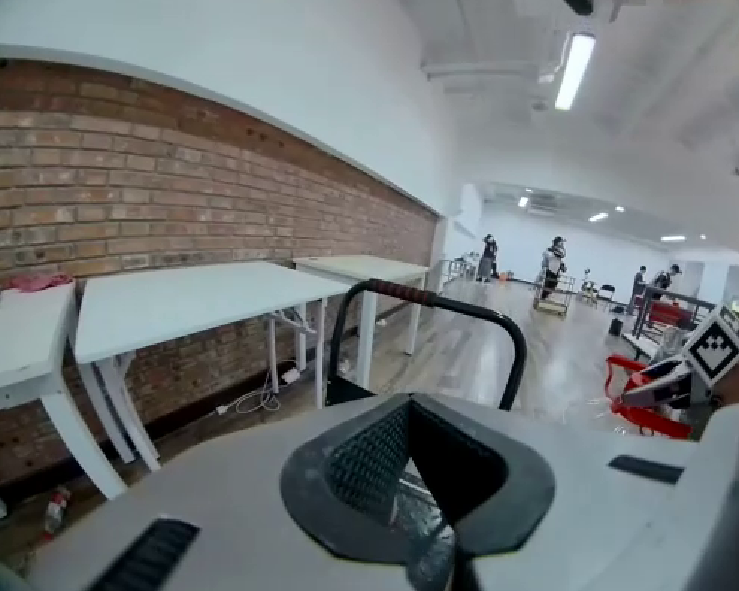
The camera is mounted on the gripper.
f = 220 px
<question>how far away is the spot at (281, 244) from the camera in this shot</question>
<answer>About 122 cm from the camera.</answer>
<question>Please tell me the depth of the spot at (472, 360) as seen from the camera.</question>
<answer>Estimated at 180 cm.</answer>
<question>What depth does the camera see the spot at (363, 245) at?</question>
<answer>Maybe 190 cm.</answer>
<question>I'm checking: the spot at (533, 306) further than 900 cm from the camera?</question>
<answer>no</answer>
